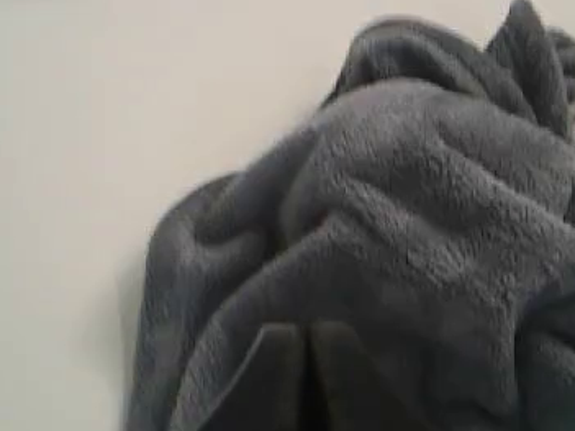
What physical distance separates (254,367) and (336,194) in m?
0.27

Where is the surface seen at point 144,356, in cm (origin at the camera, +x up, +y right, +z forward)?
(-7.2, -7.3, 41.5)

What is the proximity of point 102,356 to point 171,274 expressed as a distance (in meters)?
0.06

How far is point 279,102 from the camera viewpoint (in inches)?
20.44

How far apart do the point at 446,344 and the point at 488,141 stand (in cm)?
9.5

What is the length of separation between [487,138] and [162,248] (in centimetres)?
17.4

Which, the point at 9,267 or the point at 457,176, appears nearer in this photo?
the point at 457,176

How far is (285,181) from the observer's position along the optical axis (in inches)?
15.99

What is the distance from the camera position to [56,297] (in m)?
0.45

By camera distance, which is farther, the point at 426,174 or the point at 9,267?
the point at 9,267

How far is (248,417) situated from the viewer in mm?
87

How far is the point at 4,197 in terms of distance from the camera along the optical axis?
49.6 cm

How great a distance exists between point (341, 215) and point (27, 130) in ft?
0.83

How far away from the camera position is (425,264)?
1.147ft

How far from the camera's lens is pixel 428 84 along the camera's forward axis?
15.87 inches

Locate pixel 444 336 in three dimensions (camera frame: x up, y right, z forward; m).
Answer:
(-0.054, 0.070, 0.361)

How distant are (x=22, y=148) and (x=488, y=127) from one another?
298mm

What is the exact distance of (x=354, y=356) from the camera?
0.10 meters

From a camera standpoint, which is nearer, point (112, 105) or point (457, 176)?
point (457, 176)

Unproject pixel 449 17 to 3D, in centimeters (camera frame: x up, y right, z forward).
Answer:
(13.6, 11.1, 54.9)

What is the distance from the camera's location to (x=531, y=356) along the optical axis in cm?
37.5
